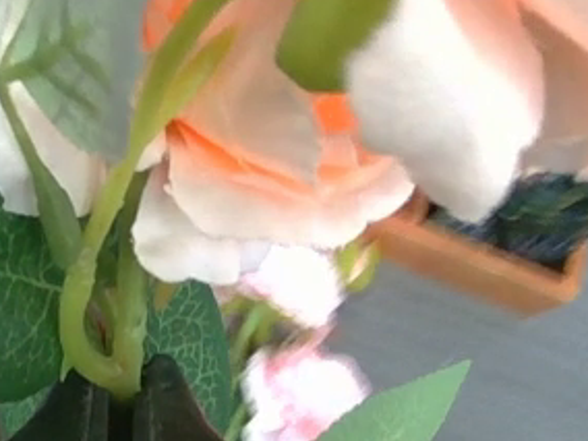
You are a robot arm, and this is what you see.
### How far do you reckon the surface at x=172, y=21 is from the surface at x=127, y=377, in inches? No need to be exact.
approx. 2 in

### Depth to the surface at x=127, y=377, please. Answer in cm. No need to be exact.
approx. 12 cm

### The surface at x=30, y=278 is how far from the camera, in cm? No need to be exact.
approx. 12 cm

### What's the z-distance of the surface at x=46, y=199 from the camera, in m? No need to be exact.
approx. 0.11 m

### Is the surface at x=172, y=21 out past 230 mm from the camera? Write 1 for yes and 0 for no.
0

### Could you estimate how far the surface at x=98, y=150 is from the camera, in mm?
approx. 104 mm

